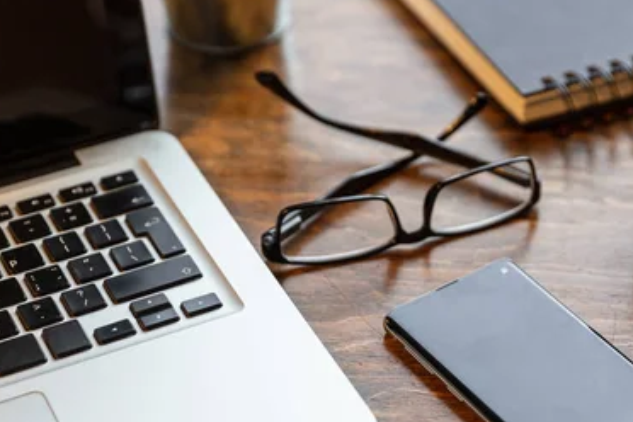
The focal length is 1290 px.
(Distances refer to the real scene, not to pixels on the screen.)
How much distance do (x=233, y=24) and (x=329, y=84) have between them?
0.10 meters

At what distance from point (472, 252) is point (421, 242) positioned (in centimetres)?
4

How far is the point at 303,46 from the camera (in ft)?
3.63

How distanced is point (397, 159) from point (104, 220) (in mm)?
235

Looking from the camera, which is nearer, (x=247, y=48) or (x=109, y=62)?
(x=109, y=62)

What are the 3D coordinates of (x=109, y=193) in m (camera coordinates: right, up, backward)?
(-0.14, 0.01, -0.90)

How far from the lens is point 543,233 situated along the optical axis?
92cm

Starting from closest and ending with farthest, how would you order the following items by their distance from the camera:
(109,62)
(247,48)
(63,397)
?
(63,397) < (109,62) < (247,48)

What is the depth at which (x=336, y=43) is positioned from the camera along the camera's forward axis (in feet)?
3.64

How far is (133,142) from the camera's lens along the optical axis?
3.13ft

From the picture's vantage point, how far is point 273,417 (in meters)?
0.75

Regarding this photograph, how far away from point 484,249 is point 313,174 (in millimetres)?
149

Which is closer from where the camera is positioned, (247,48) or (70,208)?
(70,208)

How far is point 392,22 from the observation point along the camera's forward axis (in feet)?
3.72

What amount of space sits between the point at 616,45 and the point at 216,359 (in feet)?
1.44

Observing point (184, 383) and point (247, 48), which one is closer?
point (184, 383)

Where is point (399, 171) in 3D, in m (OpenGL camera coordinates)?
(0.06, 0.03, -0.98)

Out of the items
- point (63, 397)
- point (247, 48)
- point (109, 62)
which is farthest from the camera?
point (247, 48)

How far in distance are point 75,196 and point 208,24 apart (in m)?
0.24

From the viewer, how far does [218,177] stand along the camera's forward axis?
97 centimetres

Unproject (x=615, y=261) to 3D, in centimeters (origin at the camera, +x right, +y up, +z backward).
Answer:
(21, -4, -89)

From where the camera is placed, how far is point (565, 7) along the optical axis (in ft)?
3.48

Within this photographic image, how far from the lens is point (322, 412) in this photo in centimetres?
76
